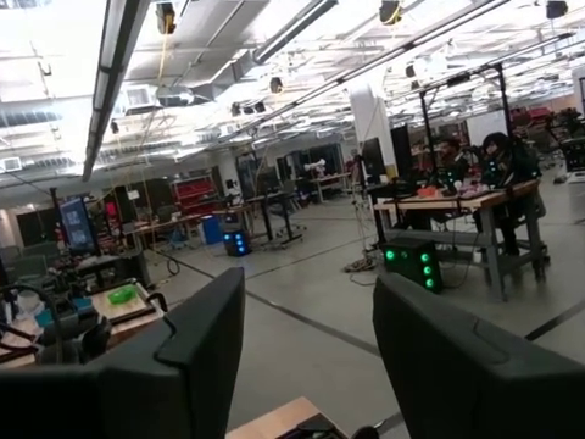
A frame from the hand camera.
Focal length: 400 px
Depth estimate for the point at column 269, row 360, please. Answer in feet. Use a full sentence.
The point at column 269, row 360 appears at a camera distance of 9.4 feet.
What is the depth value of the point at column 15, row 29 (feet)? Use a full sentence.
The estimated depth of the point at column 15, row 29 from the camera is 10.2 feet.
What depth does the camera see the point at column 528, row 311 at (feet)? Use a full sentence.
The point at column 528, row 311 lies at roughly 9.3 feet from the camera.
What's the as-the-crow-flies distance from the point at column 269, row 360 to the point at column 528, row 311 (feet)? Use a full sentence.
The direct distance between the point at column 269, row 360 and the point at column 528, row 311 works out to 6.0 feet.
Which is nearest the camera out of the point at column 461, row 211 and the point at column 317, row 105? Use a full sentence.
Depth-wise, of the point at column 461, row 211 and the point at column 317, row 105, the nearer is the point at column 461, row 211.
